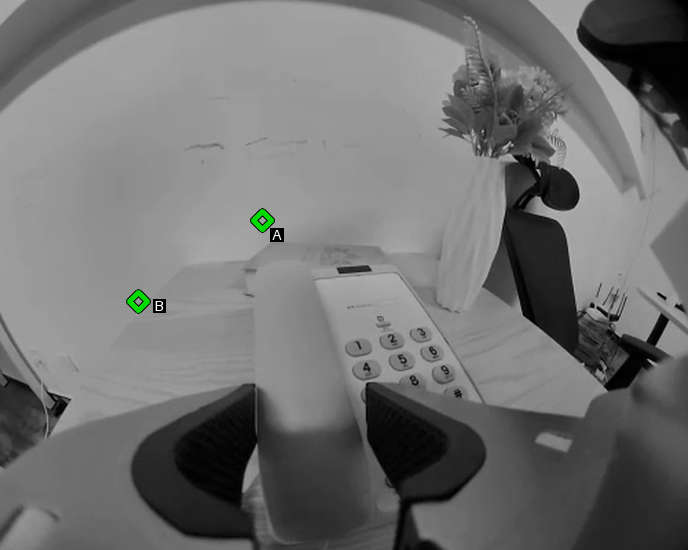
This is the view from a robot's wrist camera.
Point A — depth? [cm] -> 42.7
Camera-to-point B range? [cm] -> 39.7
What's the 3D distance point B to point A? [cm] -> 41.8
